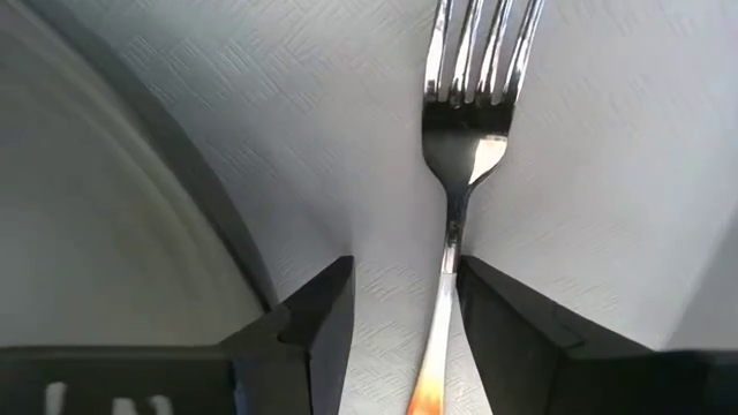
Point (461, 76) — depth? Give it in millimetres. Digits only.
85
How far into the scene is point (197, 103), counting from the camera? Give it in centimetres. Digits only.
9.2
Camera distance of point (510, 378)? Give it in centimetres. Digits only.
7.3
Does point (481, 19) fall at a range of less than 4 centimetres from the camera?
no
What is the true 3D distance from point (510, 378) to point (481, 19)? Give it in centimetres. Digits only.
7.6
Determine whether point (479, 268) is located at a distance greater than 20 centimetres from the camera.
no
